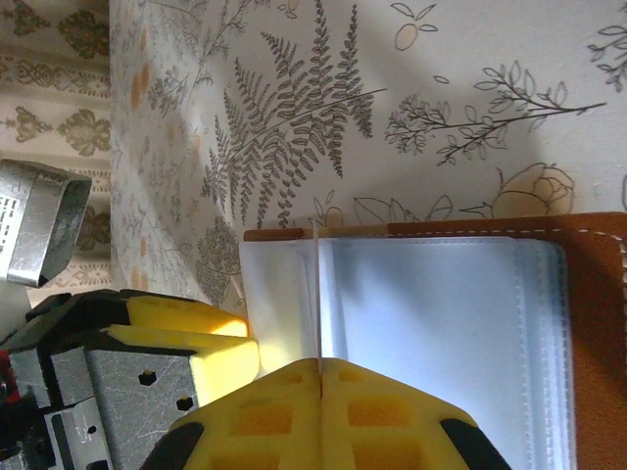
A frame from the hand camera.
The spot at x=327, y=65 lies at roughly 0.150 m from the camera.
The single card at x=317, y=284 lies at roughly 0.142 m from the camera.
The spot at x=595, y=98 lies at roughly 0.080 m from the camera.
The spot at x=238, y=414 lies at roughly 0.069 m from the camera.
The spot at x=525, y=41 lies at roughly 0.091 m from the camera.
